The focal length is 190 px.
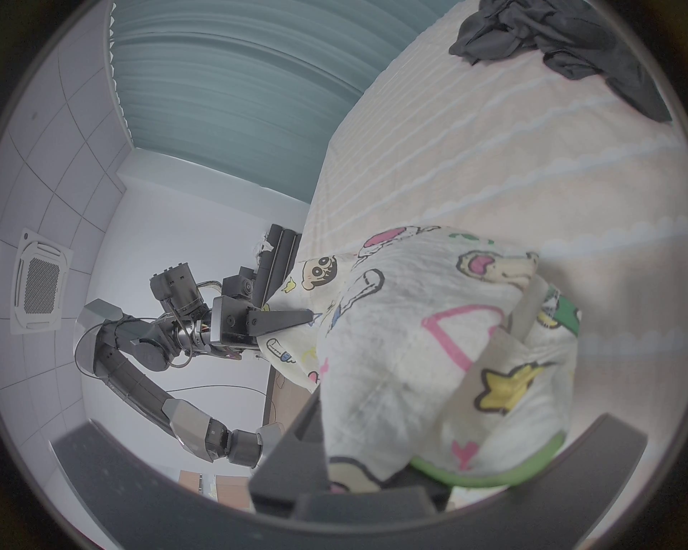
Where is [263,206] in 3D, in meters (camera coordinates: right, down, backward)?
(-1.049, -0.906, -2.231)

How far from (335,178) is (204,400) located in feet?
9.349

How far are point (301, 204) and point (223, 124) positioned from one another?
1.409 meters

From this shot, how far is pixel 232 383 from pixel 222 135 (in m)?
2.907

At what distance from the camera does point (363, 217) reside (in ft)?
1.349

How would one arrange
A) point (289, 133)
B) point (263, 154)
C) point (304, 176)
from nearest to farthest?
point (289, 133), point (263, 154), point (304, 176)

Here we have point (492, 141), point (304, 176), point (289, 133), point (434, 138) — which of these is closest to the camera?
point (492, 141)

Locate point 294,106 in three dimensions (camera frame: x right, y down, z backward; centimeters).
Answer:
(-41.0, -138.7, -117.1)

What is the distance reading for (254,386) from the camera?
2126 mm

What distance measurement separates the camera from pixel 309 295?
185 millimetres

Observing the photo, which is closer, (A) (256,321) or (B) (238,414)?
(A) (256,321)

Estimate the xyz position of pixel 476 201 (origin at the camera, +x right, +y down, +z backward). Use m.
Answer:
(0.153, -0.086, -0.178)

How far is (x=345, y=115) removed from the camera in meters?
1.227

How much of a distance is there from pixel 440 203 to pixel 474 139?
4.29 inches

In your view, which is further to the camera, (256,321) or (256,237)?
(256,237)

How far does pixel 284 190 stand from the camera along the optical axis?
2.306 m

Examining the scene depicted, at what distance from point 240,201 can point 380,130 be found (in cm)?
221.3

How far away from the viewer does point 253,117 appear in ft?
4.127

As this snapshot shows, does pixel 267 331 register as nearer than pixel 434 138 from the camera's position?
Yes

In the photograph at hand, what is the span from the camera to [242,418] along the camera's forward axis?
76.27 inches

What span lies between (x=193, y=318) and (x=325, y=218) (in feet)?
1.807

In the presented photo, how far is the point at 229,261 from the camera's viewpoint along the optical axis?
210.6 centimetres

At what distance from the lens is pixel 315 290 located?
0.598 feet
